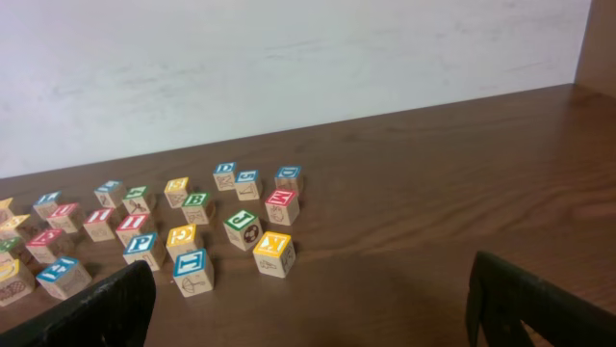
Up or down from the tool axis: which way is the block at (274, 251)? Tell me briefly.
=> You'd move down.
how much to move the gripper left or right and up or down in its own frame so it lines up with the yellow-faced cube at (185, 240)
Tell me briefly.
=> It's 12.9 cm to the left and 13.4 cm down.
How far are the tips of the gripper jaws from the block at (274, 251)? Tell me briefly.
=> Close to 21.1 cm.
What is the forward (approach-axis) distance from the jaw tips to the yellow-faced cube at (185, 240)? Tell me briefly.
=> Around 20.0 cm forward.
